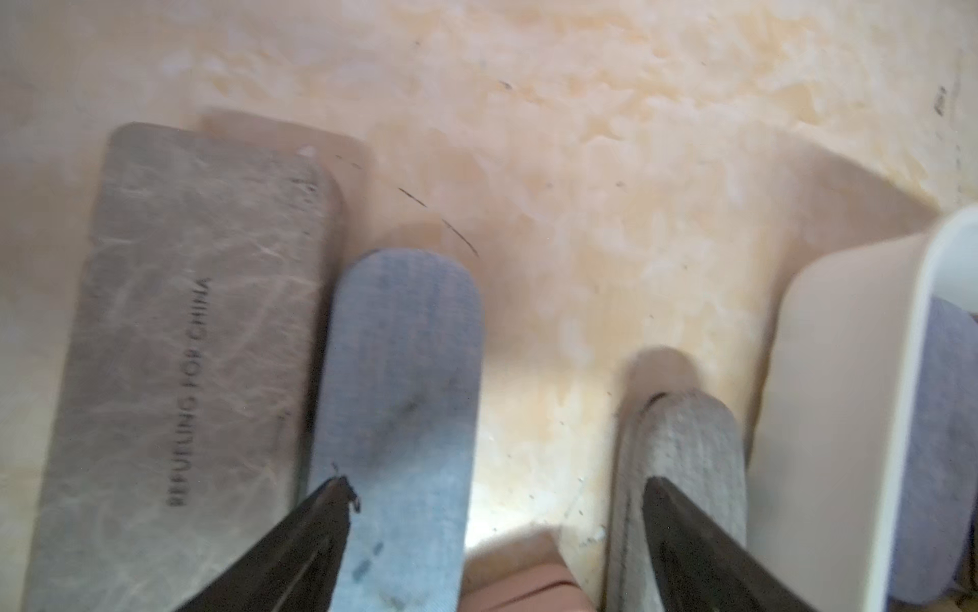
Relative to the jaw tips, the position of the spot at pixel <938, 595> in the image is lower.
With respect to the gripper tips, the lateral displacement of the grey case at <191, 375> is 9.3cm to the left.
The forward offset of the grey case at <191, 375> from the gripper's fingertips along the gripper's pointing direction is 2.3cm.
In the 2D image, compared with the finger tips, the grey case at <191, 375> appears higher.
